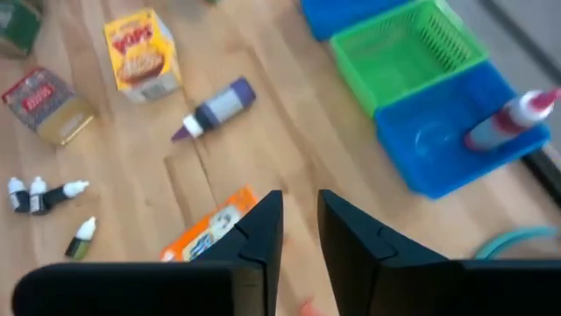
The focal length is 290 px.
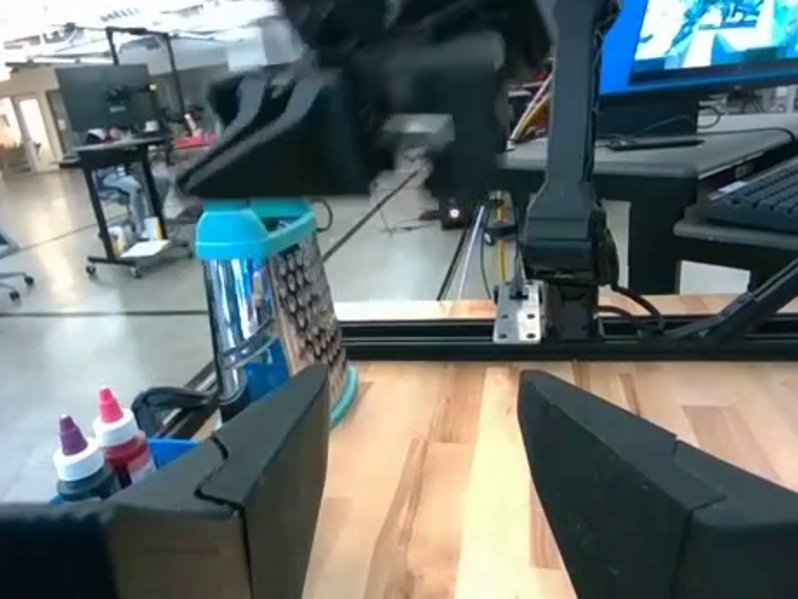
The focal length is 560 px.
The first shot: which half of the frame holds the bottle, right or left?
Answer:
right
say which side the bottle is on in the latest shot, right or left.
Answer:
left
